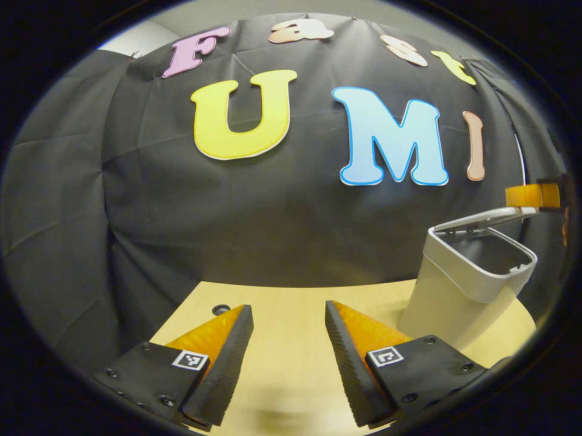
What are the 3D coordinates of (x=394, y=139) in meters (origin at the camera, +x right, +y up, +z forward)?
(0.288, 0.247, 0.441)

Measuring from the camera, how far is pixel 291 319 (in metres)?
0.468

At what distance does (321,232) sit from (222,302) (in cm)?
40.9

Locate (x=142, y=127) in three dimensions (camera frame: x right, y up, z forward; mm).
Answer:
(-548, 391, 487)

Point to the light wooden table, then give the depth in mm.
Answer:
[291,357], 333 mm

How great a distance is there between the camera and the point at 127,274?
2.039 feet

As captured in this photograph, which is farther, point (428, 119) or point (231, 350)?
point (428, 119)

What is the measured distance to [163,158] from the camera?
510 millimetres

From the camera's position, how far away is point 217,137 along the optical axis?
48.4 centimetres

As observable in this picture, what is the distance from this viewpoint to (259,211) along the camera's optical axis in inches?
21.16

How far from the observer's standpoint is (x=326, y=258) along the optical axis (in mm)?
561

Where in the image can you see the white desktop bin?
(458,297)

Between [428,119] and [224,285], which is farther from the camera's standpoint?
[224,285]

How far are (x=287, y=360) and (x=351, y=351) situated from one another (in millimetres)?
385

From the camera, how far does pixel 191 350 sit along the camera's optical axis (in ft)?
0.219

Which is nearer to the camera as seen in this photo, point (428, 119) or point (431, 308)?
point (431, 308)

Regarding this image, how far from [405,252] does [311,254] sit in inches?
12.12

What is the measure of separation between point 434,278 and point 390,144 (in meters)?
0.395

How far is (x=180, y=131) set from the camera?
48.8cm
